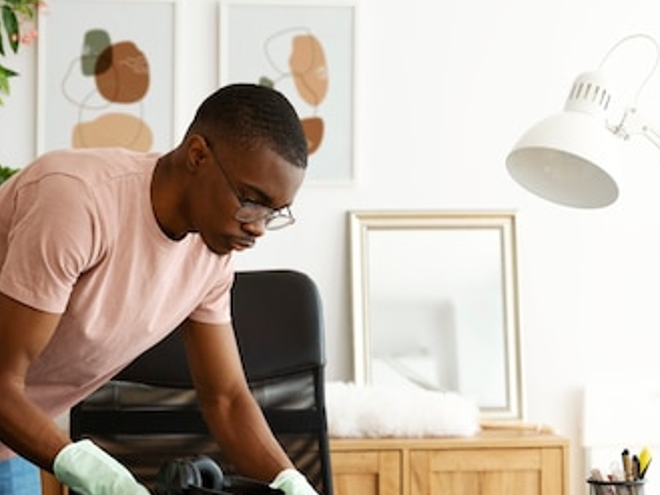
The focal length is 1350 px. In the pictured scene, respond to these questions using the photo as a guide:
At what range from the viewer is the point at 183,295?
81.2 inches

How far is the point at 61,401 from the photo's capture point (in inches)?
83.1

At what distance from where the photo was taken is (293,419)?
2.42 meters

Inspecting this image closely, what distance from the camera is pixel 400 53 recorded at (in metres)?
3.46

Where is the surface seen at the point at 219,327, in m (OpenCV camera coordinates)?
(-0.18, 0.13, 2.21)

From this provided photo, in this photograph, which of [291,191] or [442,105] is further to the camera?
[442,105]

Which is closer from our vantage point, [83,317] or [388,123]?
[83,317]

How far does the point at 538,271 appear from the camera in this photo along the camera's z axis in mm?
3467

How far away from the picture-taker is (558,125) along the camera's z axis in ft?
6.79

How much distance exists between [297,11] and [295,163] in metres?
1.59

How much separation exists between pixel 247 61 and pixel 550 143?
58.2 inches

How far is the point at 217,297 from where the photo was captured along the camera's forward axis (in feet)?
7.21

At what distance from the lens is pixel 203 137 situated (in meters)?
1.91

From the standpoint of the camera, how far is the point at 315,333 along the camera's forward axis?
2.48 meters

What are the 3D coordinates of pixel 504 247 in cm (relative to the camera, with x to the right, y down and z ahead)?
(44, 0, 343)

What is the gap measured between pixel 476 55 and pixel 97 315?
1.80 m

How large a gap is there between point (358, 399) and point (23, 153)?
1044 millimetres

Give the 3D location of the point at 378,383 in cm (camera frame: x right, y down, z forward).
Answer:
(12, 34, 335)

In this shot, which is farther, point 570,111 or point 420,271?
point 420,271

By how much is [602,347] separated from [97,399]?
1.53m

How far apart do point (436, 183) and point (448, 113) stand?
0.18m
